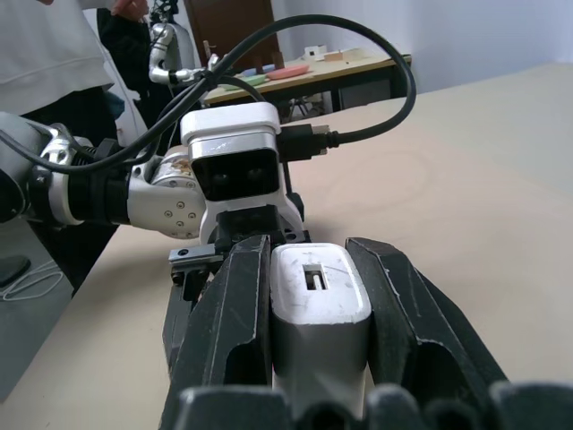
Between point (273, 335) and point (53, 157), the nearer to the camera turns out to be point (273, 335).
From the camera's viewpoint, the farther of point (42, 414) and point (558, 366) is point (42, 414).
Point (380, 320) lies at roughly 7.1 cm from the camera.
Judging by eye, point (320, 374) is 7.6 cm from the camera.
